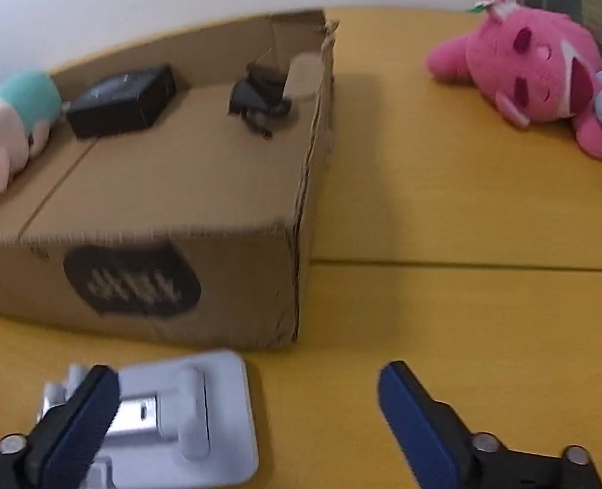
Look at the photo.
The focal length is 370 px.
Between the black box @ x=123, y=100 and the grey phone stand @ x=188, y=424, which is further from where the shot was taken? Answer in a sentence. Measured from the camera, the farther of the grey phone stand @ x=188, y=424 and the black box @ x=123, y=100 is the black box.
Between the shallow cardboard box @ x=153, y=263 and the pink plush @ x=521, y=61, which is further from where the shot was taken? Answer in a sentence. Measured from the camera, the farther of the pink plush @ x=521, y=61 and the shallow cardboard box @ x=153, y=263 is the pink plush.
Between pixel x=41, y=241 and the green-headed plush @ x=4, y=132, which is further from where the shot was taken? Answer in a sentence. Measured from the camera, the farther of the green-headed plush @ x=4, y=132 and pixel x=41, y=241 is the green-headed plush @ x=4, y=132.
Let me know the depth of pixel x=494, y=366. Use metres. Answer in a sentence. Pixel x=494, y=366 appears at a camera distance of 0.155 m.
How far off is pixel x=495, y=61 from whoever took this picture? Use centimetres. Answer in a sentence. The camera sees pixel x=495, y=61 at a depth of 27.8 cm.
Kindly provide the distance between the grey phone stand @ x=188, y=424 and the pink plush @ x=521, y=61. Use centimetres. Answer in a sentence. The segment joining the grey phone stand @ x=188, y=424 and the pink plush @ x=521, y=61 has a length of 36.6 cm.
